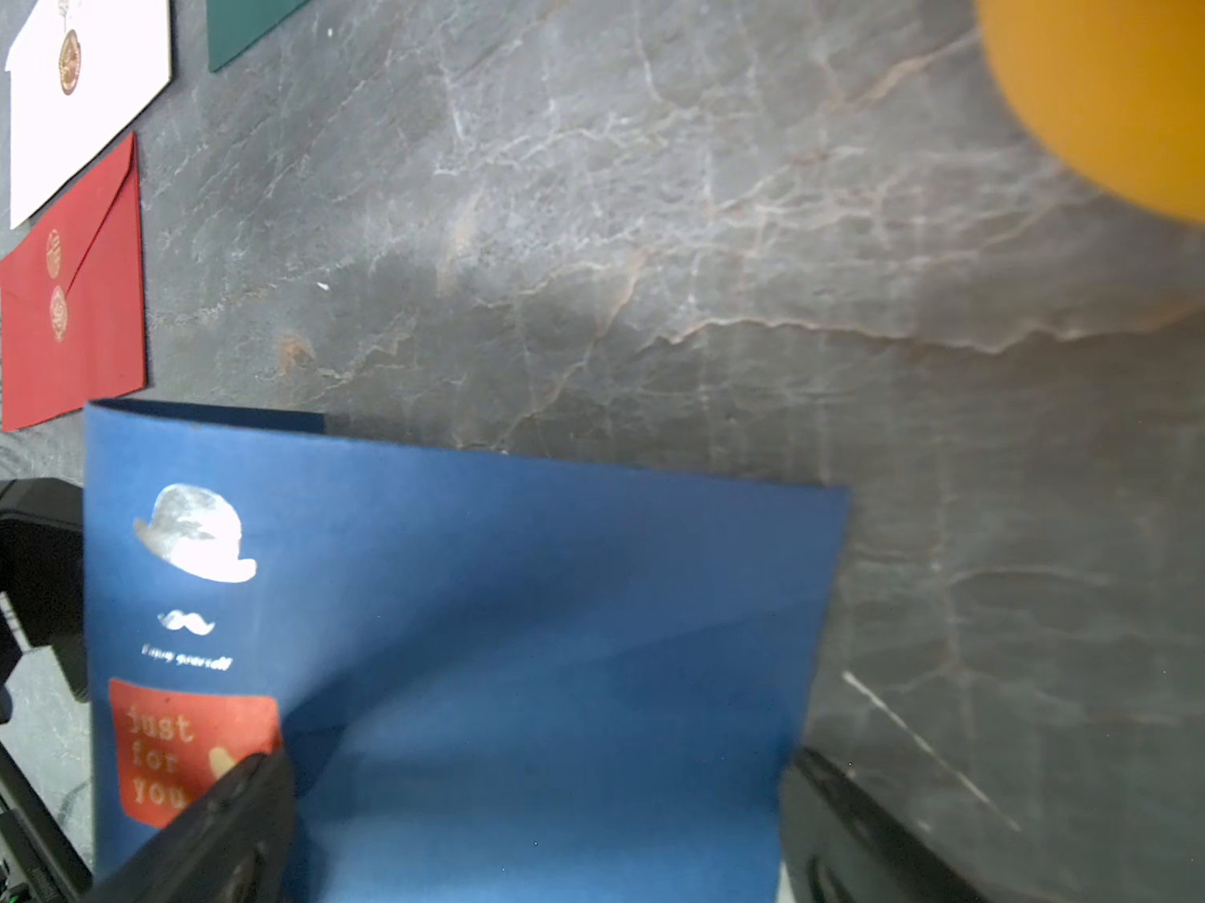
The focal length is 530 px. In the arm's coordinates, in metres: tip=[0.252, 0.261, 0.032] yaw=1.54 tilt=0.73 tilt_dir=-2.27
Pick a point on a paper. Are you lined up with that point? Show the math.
Paper: at (91, 54)
Going straight down, the gripper lands at: (577, 745)
Offset right in the picture: about -0.287 m
Offset up in the picture: about 0.238 m
Picture right, in the arm's axes = (cos(yaw), sin(yaw)) = (cos(1.54), sin(1.54)) = (0.031, 1.000)
Picture up, in the arm's axes = (-sin(yaw), cos(yaw)) = (-1.000, 0.031)
Move = offset right * picture right + offset up * picture up = -0.287 * (0.031, 1.000) + 0.238 * (-1.000, 0.031) = (-0.247, -0.280) m
New position = tip + move = (0.252, 0.261) + (-0.247, -0.280) = (0.005, -0.019) m
Length of the move = sqrt((-0.247)^2 + (-0.280)^2) = 0.373 m
Lined up (within 0.02 m)? 0.373 >= 0.02, so no
